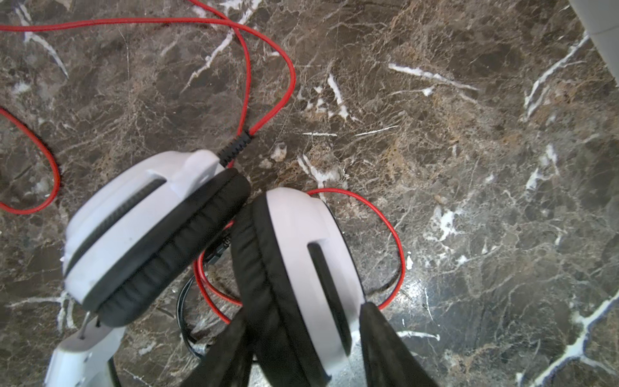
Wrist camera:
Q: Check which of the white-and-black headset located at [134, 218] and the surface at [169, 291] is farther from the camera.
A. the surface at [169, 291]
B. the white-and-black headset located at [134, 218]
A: A
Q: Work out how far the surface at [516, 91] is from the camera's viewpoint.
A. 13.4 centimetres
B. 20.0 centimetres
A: B
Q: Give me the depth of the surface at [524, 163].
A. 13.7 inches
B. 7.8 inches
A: B
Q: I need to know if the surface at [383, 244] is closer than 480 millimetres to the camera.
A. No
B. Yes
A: B
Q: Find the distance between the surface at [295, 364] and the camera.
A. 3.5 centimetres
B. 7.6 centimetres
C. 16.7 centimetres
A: B
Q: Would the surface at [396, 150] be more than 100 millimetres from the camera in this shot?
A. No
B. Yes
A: B
